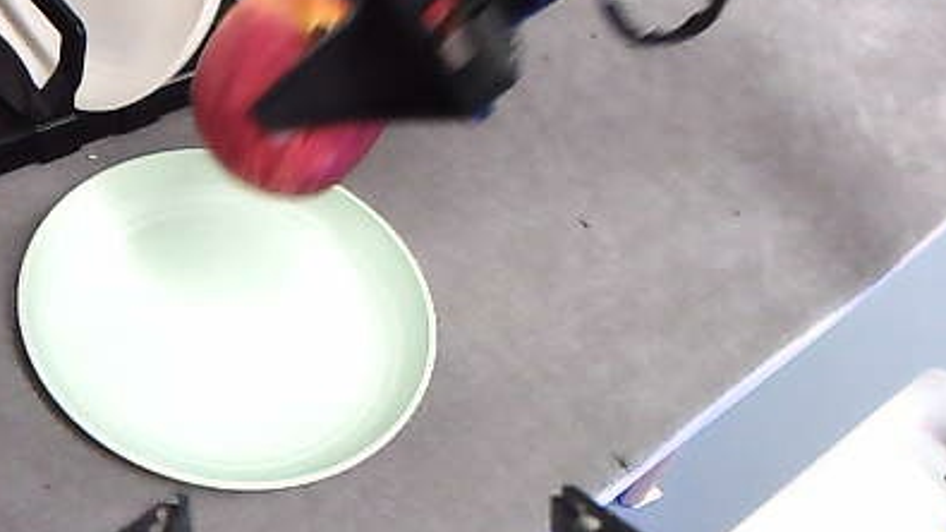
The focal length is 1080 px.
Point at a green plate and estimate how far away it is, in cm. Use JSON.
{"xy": [238, 336], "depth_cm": 53.4}
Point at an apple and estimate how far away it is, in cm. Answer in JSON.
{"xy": [286, 17], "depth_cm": 38.9}
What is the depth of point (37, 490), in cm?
46.8
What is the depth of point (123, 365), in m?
0.510
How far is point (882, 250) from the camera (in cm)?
69.7
